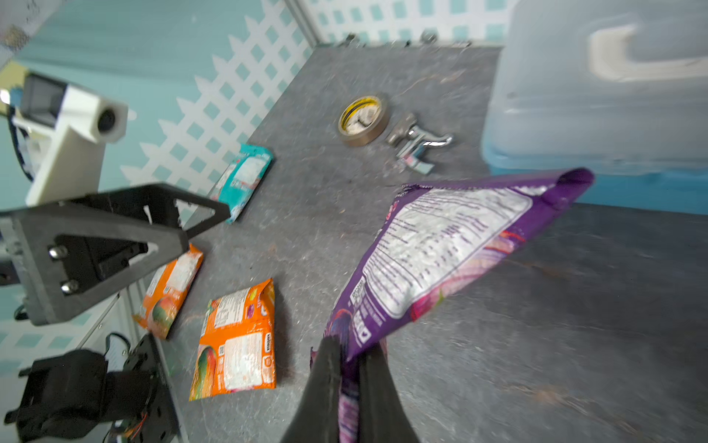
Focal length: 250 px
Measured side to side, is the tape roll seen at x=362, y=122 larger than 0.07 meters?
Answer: Yes
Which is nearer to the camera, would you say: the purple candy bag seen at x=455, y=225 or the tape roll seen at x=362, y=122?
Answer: The purple candy bag
